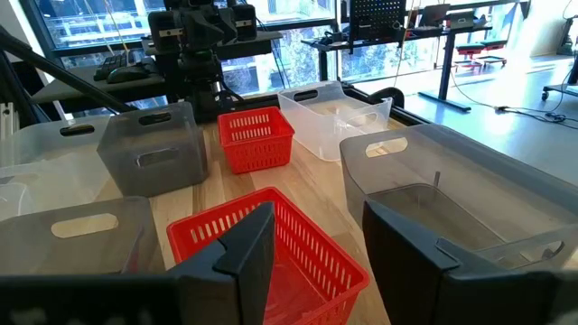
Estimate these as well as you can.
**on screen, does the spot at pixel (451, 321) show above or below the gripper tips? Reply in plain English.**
In the shot, the spot at pixel (451, 321) is below the gripper tips.

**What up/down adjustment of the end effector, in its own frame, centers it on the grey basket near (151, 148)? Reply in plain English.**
The up/down move of the end effector in its own frame that lines it up with the grey basket near (151, 148) is 2.5 inches down.

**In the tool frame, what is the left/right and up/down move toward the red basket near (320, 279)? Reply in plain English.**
In the tool frame, pointing the fingers straight at the red basket near (320, 279) calls for a shift of 0.5 inches right and 5.0 inches down.

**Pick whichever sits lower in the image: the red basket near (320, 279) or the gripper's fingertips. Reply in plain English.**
In the image, the red basket near (320, 279) appears lower than the gripper's fingertips.

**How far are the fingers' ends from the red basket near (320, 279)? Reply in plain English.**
Measured from the fingertips, the red basket near (320, 279) is 6.6 inches away.

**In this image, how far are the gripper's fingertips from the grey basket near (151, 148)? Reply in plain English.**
The grey basket near (151, 148) sits 13.8 inches from the gripper's fingertips.

